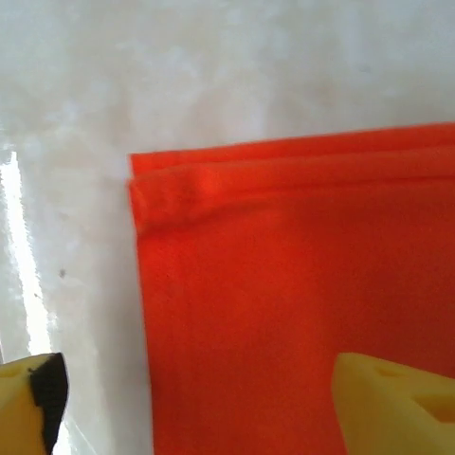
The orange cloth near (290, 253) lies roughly 7.1 centimeters from the fingertips.
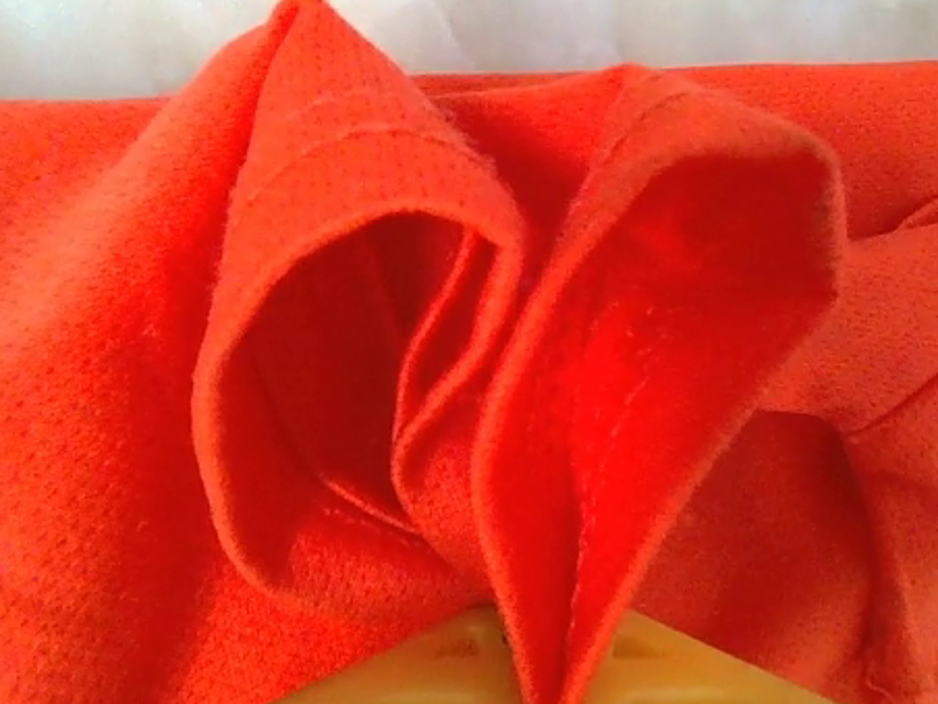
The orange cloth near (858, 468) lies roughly 6.8 centimeters from the fingertips.
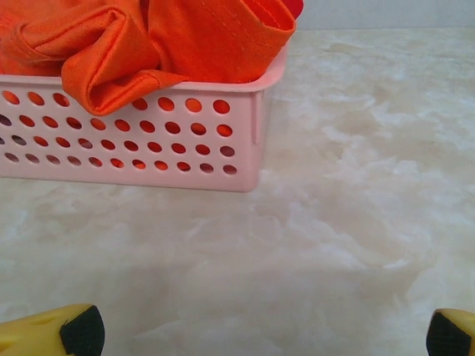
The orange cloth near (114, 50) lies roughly 12.2 centimeters from the fingertips.
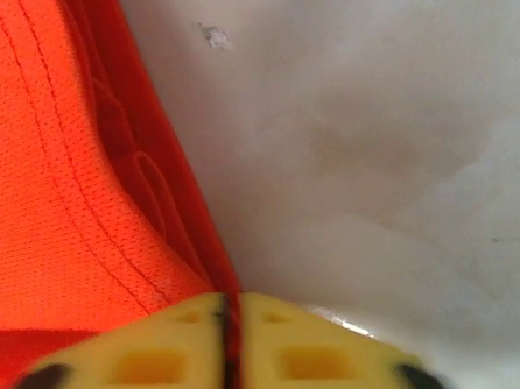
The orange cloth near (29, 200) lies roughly 5.7 centimeters from the fingertips.
